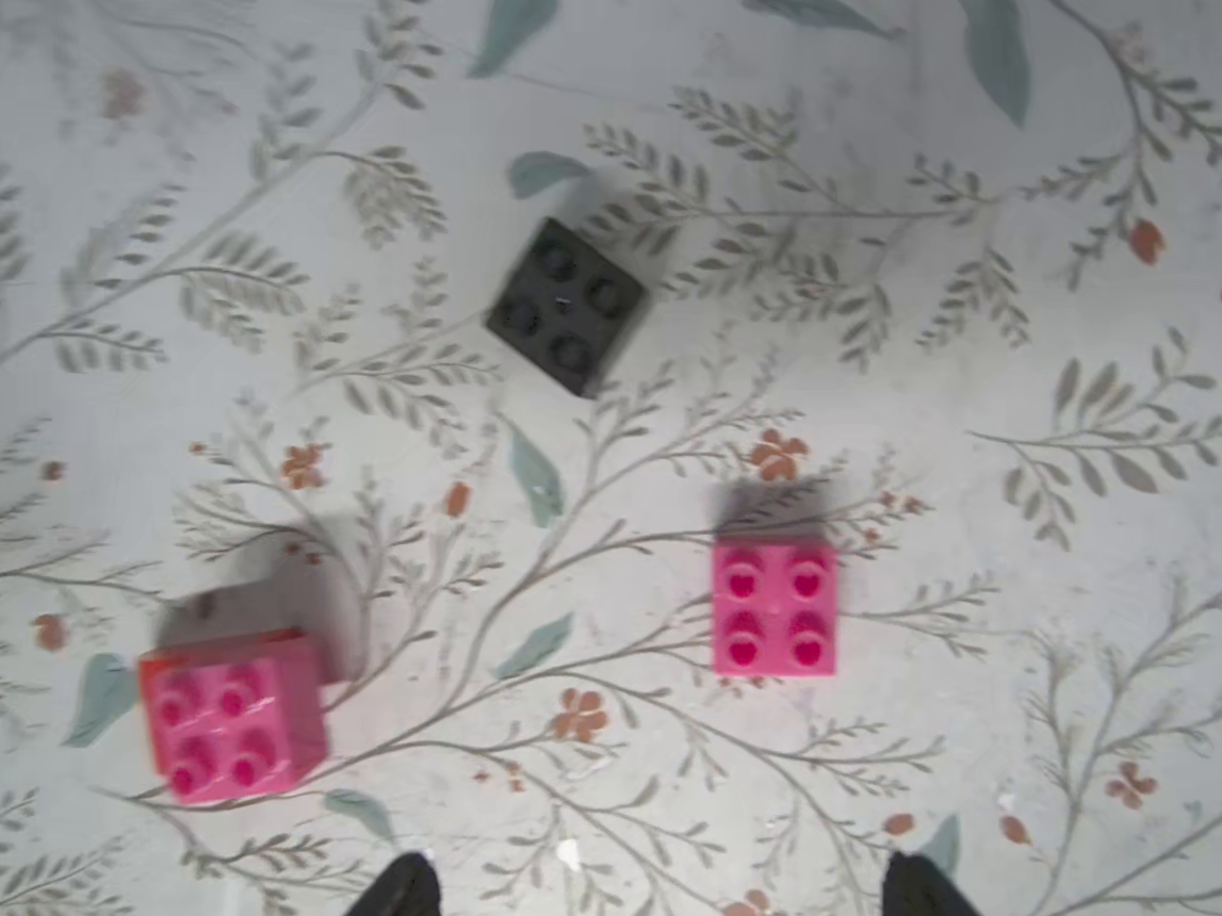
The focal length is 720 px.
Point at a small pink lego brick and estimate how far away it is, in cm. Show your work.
Pixel: (775, 583)
Edge pixels: (775, 543), (775, 675)
Size in pixels = 675 - 543 = 132 px
Physical size: about 3.2 cm
Distance = focal length * physical size / size in pixels = 720 * 3.2 / 132 = 17.5 cm
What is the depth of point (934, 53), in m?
0.19
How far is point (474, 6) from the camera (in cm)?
20.1
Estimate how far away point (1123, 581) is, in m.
0.20
